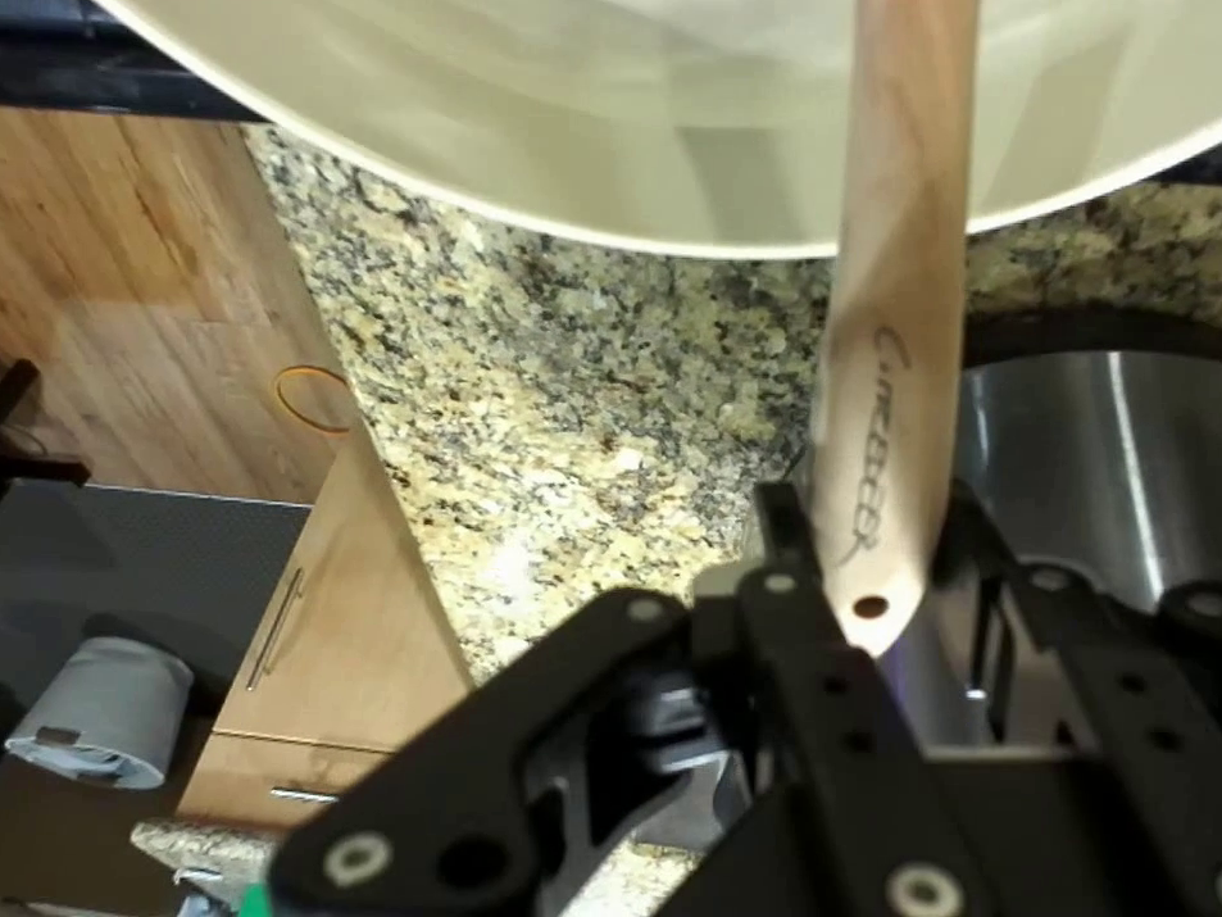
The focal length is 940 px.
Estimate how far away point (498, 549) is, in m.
0.540
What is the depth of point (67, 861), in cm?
299.2
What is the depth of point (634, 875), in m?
1.100
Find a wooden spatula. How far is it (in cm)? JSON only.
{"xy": [894, 335], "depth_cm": 14.3}
